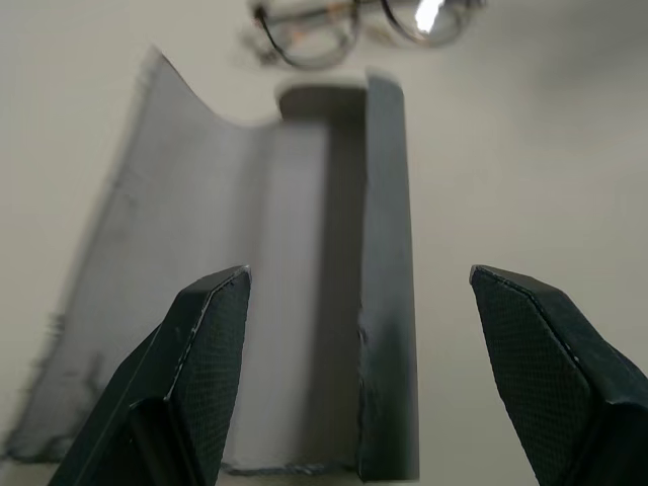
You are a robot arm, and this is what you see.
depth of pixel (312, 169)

~181 mm.

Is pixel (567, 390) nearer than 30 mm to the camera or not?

No.

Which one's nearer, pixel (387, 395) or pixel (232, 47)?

Pixel (387, 395).

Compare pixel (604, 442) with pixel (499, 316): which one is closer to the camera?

Pixel (604, 442).

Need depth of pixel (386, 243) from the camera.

~127 mm.

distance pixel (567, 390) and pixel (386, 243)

~71 mm.

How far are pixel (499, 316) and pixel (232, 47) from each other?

~211 mm.

